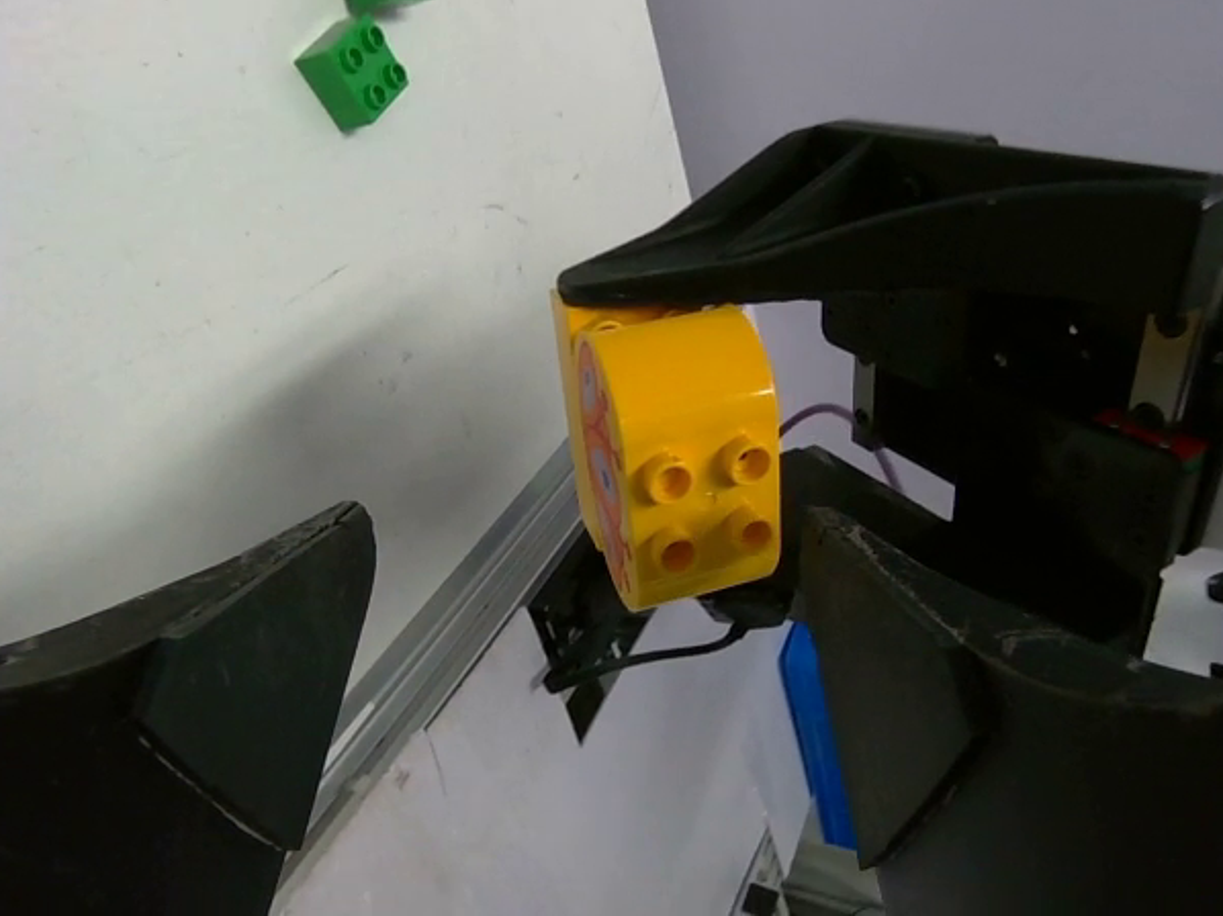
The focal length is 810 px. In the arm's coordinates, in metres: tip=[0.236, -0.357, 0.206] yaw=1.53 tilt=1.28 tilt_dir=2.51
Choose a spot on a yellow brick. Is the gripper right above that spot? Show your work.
Yellow brick: pixel (680, 446)
Going straight down, the gripper lands at: (47, 497)
Gap right in the image ≈ 0.010 m
Gap up in the image ≈ 0.014 m
Image right, in the arm's axes = (cos(yaw), sin(yaw)) = (cos(1.53), sin(1.53)) = (0.041, 0.999)
Image up, in the arm's axes = (-sin(yaw), cos(yaw)) = (-0.999, 0.041)
Move = gap right * image right + gap up * image up = 0.010 * (0.041, 0.999) + 0.014 * (-0.999, 0.041) = (-0.014, 0.011) m
Target = tip + move = (0.236, -0.357) + (-0.014, 0.011) = (0.222, -0.346) m
Length of the move = sqrt((-0.014)^2 + 0.011^2) = 0.018 m
Lined up (within 0.02 m)? 0.018 < 0.02, so yes
